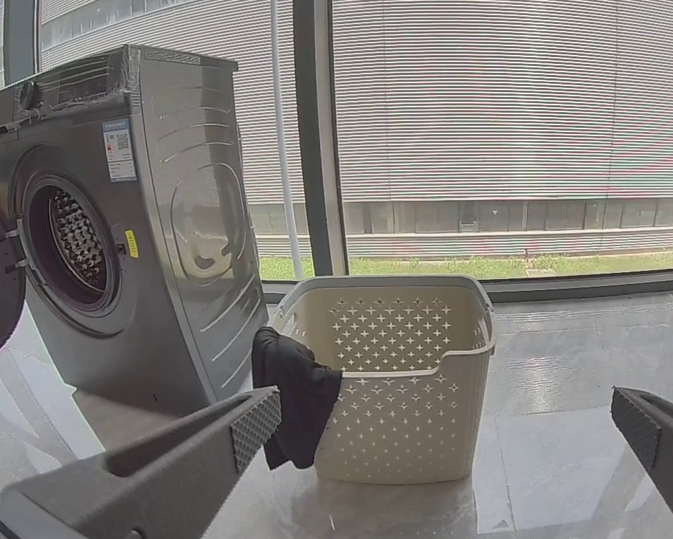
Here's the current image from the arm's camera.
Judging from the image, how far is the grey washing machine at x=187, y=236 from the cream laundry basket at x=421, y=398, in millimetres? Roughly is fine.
565 mm.
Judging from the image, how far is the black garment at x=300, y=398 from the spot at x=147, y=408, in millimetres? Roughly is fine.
606 mm.
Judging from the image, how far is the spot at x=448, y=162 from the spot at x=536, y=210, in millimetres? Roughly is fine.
357 mm.
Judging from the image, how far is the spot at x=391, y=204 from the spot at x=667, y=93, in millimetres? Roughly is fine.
1066 mm.
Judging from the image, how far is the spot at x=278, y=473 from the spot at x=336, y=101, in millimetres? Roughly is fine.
1022 mm.
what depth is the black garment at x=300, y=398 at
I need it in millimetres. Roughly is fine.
554 mm.
